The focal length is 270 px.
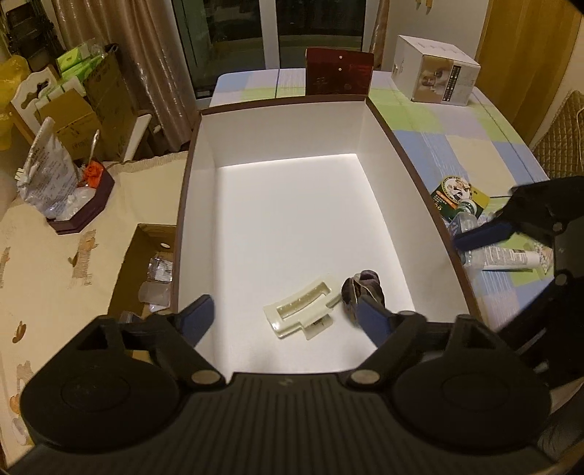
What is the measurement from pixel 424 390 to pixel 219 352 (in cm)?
26.8

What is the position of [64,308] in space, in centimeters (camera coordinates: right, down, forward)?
(-65.1, 22.8, 56.6)

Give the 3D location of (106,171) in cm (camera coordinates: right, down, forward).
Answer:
(-62.4, -20.2, 77.0)

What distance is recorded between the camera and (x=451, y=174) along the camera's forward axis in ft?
1.362

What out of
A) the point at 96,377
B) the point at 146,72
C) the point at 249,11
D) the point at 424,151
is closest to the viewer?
the point at 96,377

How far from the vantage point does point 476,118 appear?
0.514 metres

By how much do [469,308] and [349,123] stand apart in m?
0.305

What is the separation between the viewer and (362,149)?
399 mm

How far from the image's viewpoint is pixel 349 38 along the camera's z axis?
138.0cm

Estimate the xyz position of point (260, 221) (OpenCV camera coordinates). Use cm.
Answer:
(-3.7, -1.3, 37.1)

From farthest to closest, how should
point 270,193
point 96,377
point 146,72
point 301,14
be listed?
point 301,14
point 146,72
point 270,193
point 96,377

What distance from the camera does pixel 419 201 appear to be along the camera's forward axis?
256mm

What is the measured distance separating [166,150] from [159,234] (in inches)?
41.65

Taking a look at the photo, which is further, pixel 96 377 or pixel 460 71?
pixel 460 71

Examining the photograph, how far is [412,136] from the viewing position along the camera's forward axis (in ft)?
1.547

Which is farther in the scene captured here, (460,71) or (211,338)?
(460,71)

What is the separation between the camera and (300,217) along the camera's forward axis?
37.0 cm

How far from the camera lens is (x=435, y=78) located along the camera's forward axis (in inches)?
18.71

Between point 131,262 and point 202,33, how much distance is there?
1.927m

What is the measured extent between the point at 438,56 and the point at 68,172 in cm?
113.8

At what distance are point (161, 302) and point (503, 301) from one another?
659mm

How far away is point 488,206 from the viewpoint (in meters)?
0.378

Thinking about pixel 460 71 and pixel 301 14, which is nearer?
pixel 460 71
